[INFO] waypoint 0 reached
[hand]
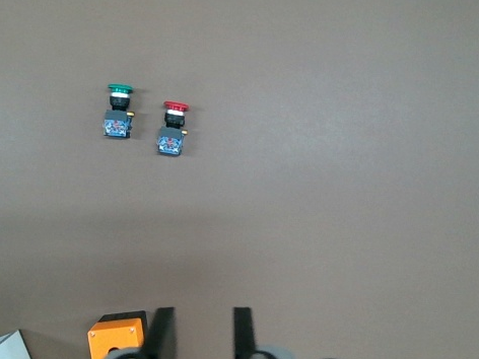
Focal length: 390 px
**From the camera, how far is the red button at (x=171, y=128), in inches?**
approximately 23.1 in

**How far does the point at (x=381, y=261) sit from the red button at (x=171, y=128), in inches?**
approximately 15.2 in

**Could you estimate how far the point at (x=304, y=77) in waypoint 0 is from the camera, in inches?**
approximately 23.8 in

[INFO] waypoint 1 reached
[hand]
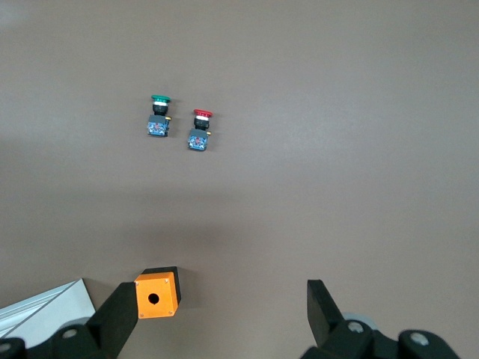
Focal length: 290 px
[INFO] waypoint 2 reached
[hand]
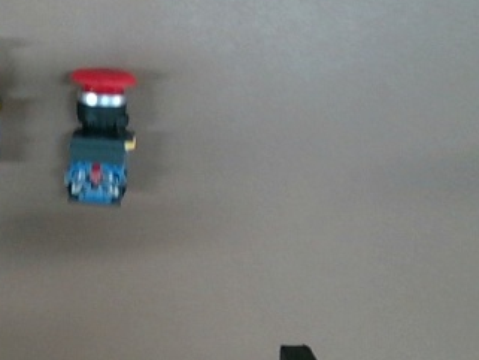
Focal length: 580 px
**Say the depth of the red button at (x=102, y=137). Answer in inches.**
approximately 13.1 in

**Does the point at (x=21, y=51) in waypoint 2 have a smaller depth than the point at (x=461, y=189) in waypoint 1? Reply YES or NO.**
YES

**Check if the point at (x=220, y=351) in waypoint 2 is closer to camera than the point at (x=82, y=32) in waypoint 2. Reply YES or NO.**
NO

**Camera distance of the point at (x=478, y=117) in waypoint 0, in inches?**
approximately 23.9 in

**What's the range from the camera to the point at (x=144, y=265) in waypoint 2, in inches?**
approximately 15.0 in

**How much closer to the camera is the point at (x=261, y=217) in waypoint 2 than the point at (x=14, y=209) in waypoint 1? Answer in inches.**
9.4 in

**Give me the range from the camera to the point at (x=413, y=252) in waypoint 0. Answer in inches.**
approximately 24.4 in

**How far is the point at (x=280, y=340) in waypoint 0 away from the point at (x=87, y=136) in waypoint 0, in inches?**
approximately 17.6 in

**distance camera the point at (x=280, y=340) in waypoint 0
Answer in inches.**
approximately 24.7 in

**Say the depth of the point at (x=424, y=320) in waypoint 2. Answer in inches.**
approximately 16.2 in

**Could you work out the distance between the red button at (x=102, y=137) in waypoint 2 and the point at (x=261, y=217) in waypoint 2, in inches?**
approximately 4.6 in

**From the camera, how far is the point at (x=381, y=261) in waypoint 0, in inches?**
approximately 24.4 in

